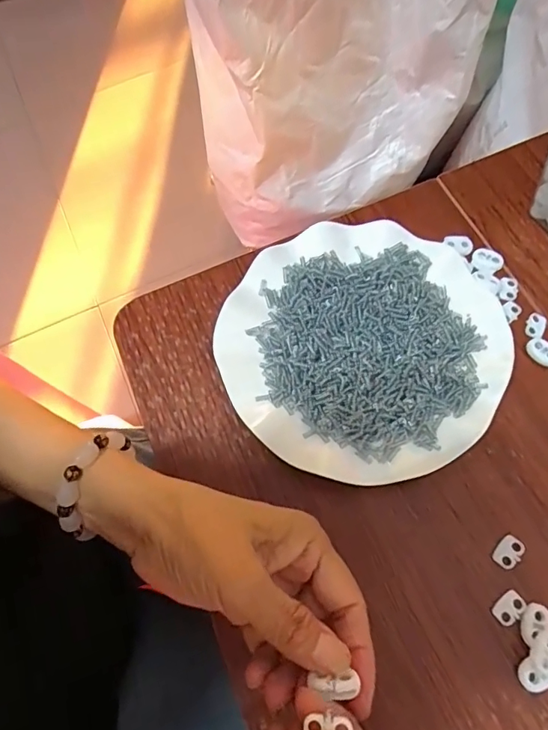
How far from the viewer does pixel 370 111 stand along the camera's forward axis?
0.68 meters

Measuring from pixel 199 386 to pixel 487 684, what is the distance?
24.8 centimetres

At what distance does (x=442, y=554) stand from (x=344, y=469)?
0.08 meters

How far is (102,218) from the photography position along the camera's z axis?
4.187 feet

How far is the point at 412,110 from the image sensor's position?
2.168ft

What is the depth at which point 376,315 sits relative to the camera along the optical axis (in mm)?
331

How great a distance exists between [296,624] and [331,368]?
0.521 feet

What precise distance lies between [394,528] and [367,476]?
0.04m

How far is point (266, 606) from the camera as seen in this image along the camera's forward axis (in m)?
0.20

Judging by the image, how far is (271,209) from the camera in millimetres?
719

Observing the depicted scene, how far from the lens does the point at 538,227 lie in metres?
0.38

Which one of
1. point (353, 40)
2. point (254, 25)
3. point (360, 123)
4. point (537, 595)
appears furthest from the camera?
point (360, 123)

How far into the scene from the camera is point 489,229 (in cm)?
37.7

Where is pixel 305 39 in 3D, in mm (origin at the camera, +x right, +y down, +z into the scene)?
(38, -389, 569)

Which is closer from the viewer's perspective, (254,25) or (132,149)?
(254,25)

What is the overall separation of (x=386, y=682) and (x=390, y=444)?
0.13 meters

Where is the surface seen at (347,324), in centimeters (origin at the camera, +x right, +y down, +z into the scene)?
(5.1, -2.8, 33.2)

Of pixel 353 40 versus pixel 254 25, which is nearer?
pixel 254 25

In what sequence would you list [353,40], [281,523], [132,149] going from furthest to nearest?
[132,149] → [353,40] → [281,523]

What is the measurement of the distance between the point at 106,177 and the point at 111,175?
1.3 cm

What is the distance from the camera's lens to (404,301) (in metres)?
0.33

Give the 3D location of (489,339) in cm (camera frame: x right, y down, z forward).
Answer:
(14.4, -1.7, 31.8)

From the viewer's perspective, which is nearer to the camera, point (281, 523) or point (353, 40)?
point (281, 523)
